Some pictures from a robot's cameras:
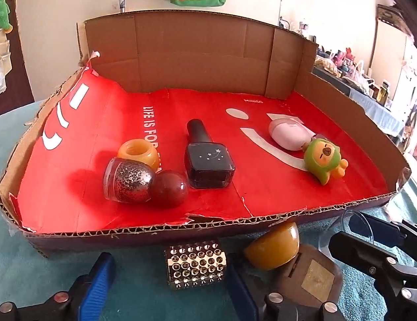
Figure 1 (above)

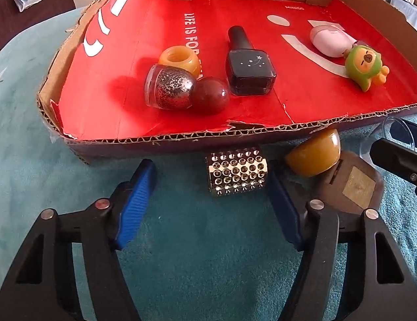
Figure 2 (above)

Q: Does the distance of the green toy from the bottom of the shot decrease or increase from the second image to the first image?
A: decrease
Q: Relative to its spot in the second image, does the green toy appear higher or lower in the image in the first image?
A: lower
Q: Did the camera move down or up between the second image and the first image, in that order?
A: up
